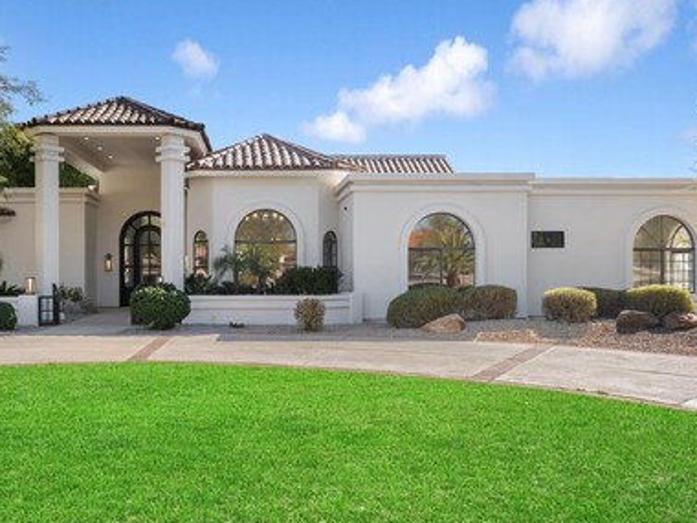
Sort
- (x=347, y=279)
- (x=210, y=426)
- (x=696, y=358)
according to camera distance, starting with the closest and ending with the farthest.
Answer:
(x=210, y=426) < (x=696, y=358) < (x=347, y=279)

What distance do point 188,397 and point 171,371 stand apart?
6.51 feet

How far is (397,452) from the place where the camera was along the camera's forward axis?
6200mm

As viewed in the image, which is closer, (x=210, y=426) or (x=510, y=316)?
(x=210, y=426)

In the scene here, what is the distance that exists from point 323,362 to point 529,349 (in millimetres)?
4486

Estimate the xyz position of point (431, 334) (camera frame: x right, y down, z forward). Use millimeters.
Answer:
(1910, 1733, 15781)

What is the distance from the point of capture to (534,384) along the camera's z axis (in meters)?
9.99

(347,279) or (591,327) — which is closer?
(591,327)

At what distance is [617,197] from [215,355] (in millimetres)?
14319

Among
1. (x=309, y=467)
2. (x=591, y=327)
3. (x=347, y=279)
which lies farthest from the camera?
(x=347, y=279)

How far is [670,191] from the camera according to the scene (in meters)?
21.1

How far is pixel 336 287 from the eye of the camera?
19.3 metres

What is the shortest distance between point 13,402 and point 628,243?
18507 millimetres

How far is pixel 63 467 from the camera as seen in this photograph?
5.38m

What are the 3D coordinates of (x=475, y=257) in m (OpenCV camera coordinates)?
(3.66, -0.11, 19.79)

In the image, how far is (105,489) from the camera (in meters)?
4.95

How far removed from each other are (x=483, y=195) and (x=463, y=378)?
10536mm

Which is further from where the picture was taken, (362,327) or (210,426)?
(362,327)

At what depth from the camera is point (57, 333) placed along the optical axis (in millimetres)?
15482

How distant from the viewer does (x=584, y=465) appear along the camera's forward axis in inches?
241

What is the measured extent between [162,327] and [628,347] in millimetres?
10688

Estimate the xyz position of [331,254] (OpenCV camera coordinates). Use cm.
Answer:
(-62, -23, 2119)

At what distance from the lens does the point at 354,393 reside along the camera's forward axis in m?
8.74
